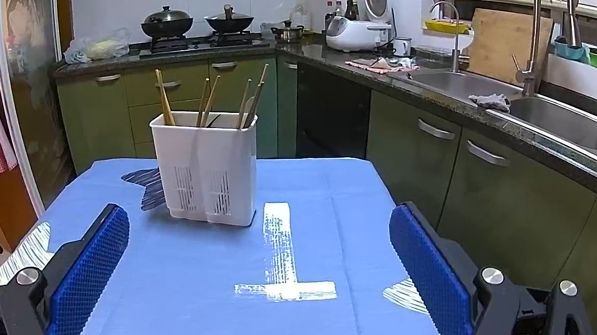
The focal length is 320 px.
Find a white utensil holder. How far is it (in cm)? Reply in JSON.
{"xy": [206, 165], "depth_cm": 43.4}
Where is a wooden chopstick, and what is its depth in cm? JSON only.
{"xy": [201, 125], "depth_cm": 43.4}
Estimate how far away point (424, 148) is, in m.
0.841
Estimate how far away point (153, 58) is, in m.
1.684
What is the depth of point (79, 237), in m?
0.428
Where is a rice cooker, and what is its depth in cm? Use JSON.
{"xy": [346, 35], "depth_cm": 153.6}
